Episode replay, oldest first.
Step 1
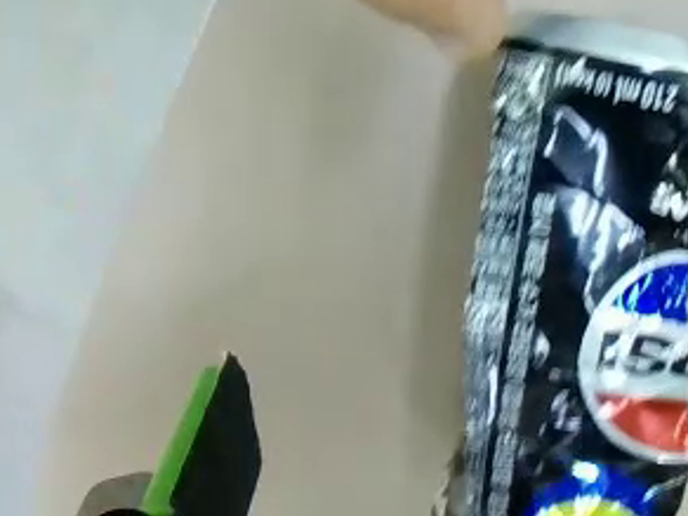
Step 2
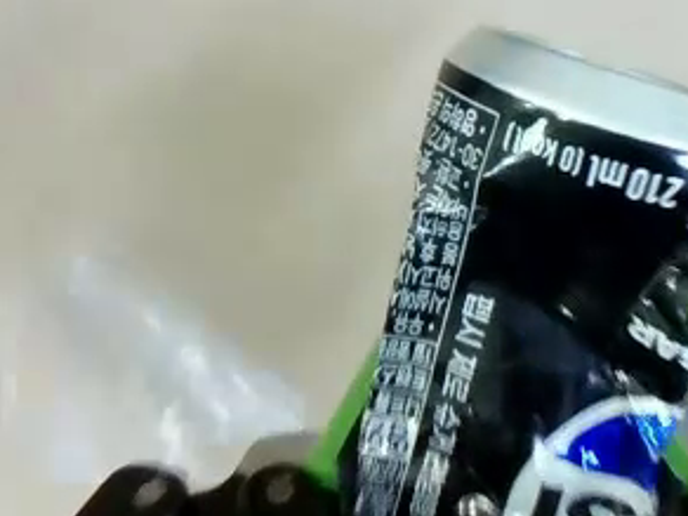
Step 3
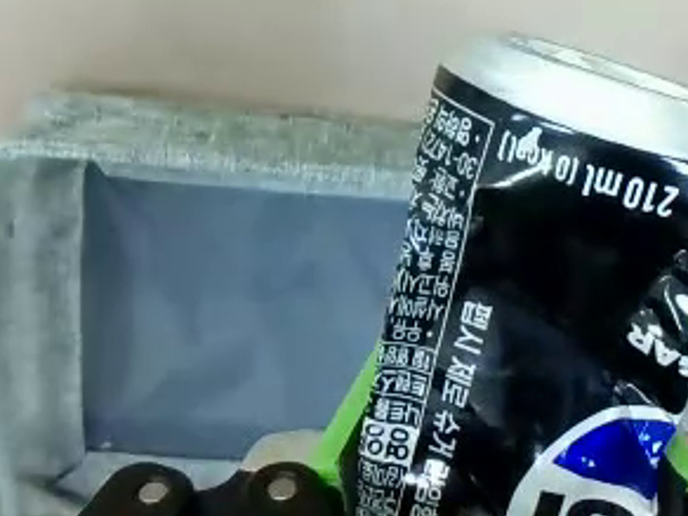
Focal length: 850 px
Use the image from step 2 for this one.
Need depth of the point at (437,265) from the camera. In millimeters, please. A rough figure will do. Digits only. 107
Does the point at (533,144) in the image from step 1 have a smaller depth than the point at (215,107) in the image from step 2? yes
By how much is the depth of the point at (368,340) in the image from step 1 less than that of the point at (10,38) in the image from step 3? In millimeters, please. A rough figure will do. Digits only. 179
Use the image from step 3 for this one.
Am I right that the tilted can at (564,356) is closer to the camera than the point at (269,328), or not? yes
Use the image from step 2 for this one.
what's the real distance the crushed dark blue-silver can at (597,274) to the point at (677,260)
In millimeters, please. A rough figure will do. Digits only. 10
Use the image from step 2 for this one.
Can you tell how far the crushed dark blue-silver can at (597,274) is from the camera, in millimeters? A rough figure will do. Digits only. 101
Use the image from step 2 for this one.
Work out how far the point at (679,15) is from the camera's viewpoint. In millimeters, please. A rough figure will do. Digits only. 251
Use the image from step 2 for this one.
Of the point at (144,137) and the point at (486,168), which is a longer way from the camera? point at (144,137)
